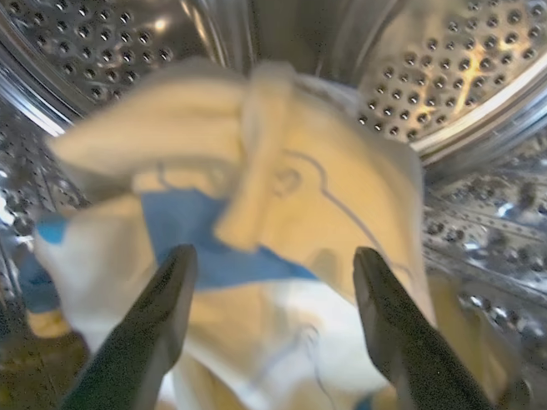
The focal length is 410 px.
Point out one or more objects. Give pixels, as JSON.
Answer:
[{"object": "clothes", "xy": [274, 157]}]

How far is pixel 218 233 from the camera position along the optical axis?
112 mm

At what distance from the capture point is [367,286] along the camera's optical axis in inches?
3.65

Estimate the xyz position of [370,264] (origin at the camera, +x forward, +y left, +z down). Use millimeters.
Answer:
(97, -23, 14)

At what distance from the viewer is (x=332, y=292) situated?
11.2cm

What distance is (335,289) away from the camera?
11.1cm

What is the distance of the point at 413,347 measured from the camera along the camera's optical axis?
76 millimetres

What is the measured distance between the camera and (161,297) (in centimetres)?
8.9

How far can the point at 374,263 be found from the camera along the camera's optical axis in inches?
3.79

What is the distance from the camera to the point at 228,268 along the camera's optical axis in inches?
4.46
